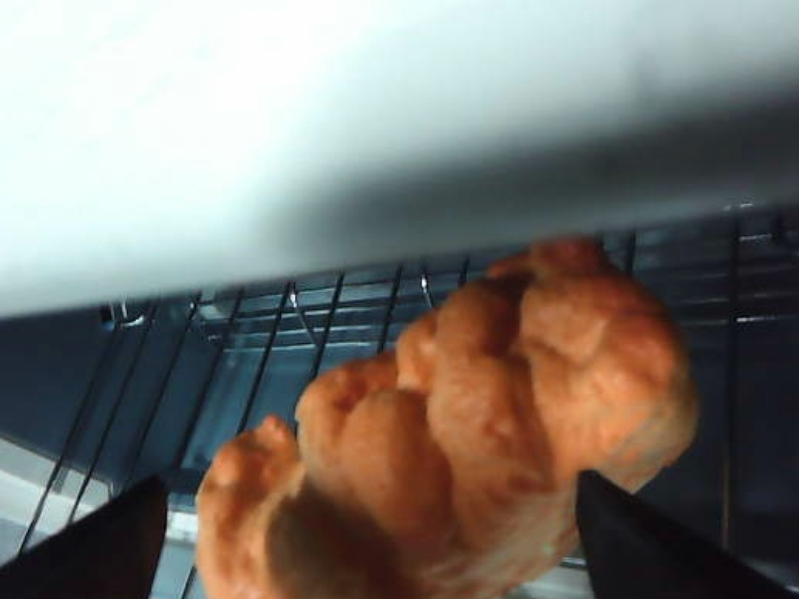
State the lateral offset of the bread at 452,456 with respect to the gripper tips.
right by 13 mm

